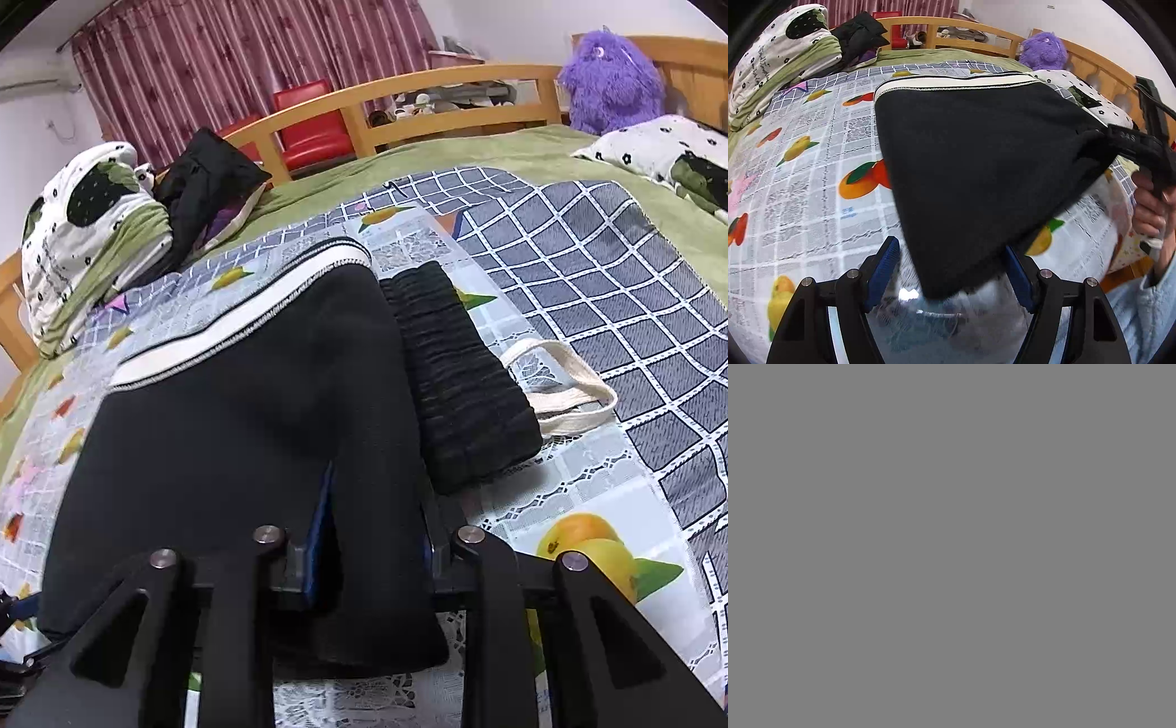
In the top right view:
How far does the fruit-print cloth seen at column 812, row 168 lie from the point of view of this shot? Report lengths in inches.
Approximately 6.5 in.
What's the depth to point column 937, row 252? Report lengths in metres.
Approximately 0.115 m.
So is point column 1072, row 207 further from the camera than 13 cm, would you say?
Yes.
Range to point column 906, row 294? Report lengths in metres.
Approximately 0.107 m.
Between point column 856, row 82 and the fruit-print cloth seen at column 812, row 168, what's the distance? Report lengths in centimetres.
Approximately 32.6 cm.
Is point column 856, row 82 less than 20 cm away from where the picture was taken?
No.
